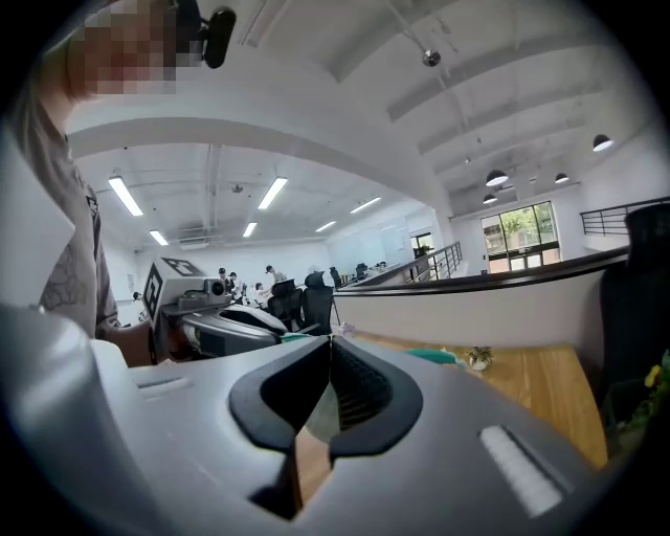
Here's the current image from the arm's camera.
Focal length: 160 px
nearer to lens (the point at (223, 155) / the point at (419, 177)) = The point at (223, 155)
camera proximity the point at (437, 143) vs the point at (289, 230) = The point at (437, 143)
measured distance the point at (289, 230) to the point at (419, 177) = 4.93 m
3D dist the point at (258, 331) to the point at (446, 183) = 6.97 m
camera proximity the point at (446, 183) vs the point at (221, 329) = The point at (221, 329)
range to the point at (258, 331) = 0.13 m
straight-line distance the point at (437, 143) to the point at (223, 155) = 4.68 m
